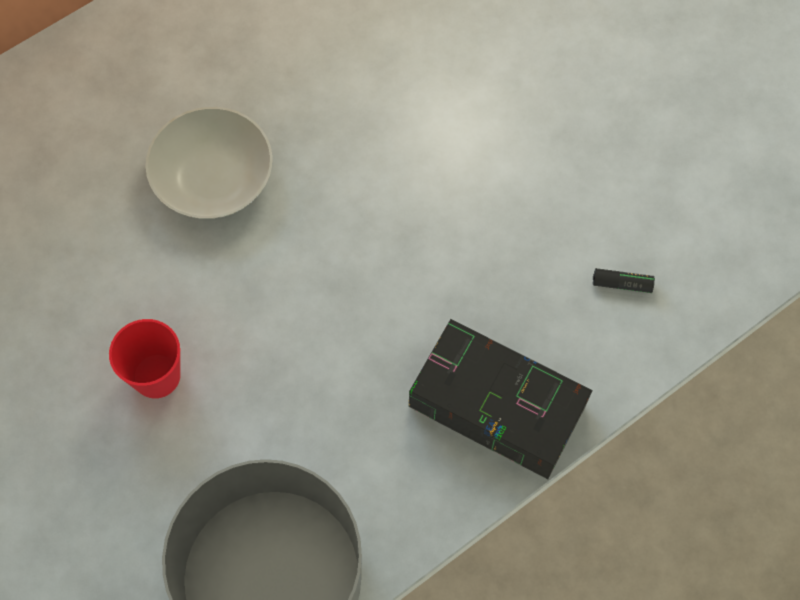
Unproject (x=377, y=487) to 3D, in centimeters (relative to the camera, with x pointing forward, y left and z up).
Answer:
(144.2, 2.5, -20.9)

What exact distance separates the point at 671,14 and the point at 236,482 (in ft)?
2.735

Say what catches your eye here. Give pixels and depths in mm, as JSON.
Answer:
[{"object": "battery", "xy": [623, 280], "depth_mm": 1519}, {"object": "cup", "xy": [147, 357], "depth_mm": 1496}]

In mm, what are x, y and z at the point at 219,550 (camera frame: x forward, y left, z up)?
(1410, 197, -273)

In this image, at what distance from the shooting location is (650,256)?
155.3 cm

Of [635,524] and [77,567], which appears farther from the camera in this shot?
[635,524]

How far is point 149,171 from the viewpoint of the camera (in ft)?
5.083

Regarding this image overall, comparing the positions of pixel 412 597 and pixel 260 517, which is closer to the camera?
pixel 260 517

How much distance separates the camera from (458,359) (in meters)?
1.439

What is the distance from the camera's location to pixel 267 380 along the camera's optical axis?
149.0 cm

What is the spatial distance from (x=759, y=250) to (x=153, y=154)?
2.425ft

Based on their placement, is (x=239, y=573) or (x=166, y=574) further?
(x=239, y=573)

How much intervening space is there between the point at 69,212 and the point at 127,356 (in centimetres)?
22.3

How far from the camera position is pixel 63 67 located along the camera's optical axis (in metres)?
1.651

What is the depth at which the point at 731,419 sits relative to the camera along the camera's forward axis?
2.439 meters

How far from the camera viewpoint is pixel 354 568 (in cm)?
140.3

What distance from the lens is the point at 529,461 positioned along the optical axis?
1.423 m

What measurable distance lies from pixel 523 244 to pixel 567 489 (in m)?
0.940
